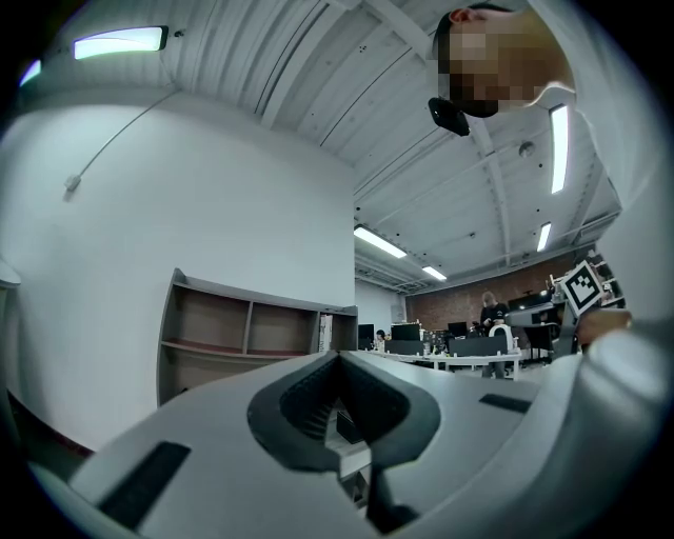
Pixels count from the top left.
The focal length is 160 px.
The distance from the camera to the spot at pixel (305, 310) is 0.74 meters.
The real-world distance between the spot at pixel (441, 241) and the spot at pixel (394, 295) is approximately 3.22 meters.
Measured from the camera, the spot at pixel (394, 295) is 5.81 meters away.
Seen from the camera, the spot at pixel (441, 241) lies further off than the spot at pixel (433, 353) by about 0.79 meters.
